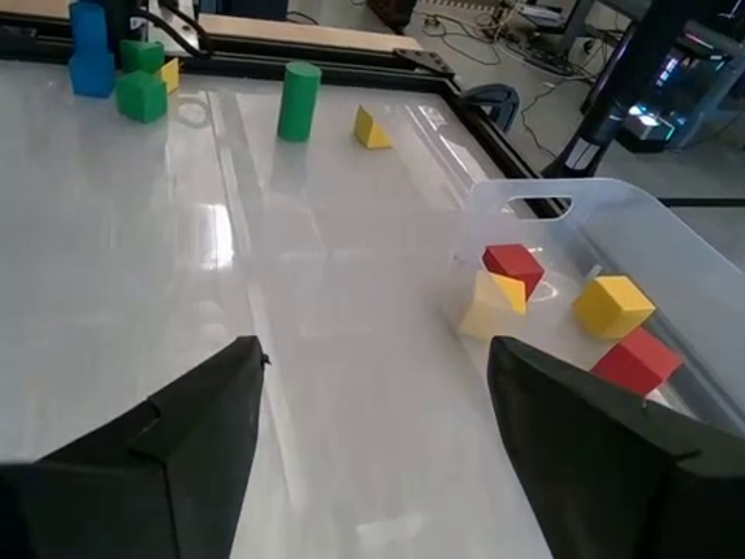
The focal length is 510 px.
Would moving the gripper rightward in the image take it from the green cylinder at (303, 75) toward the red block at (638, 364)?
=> yes
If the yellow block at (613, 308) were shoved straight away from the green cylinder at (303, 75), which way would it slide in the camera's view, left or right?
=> right
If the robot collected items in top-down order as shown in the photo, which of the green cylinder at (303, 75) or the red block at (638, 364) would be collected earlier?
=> the green cylinder
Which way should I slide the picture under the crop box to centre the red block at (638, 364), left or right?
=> left
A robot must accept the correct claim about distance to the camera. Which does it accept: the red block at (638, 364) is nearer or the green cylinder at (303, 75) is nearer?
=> the red block is nearer
